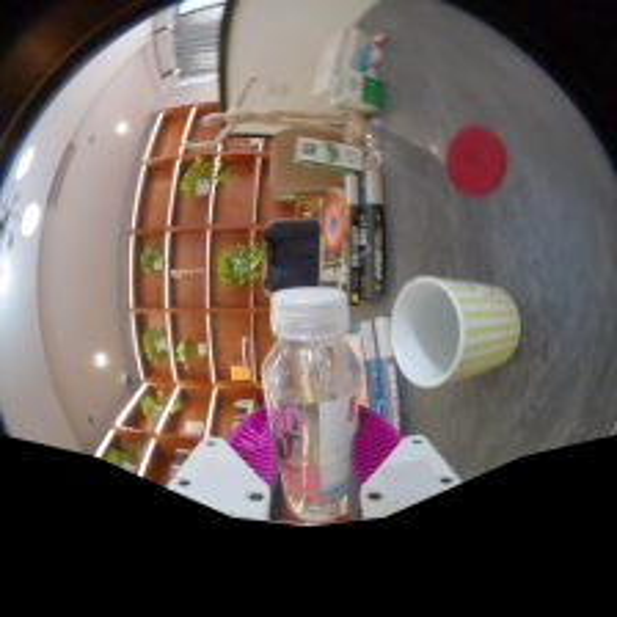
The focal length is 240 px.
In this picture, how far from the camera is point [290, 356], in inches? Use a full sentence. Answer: In this image, the depth of point [290, 356] is roughly 3.6 inches.
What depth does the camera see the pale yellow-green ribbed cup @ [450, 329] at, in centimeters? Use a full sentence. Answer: Relative to the camera, the pale yellow-green ribbed cup @ [450, 329] sits at a depth of 19.5 centimeters.
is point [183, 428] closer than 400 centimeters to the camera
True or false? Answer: True.
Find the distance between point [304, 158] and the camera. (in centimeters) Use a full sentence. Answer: From the lens, point [304, 158] is about 38.3 centimeters away.
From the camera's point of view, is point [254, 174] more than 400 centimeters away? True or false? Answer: False.
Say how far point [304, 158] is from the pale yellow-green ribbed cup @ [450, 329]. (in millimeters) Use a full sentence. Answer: Measured point to point, point [304, 158] and the pale yellow-green ribbed cup @ [450, 329] are 377 millimeters apart.
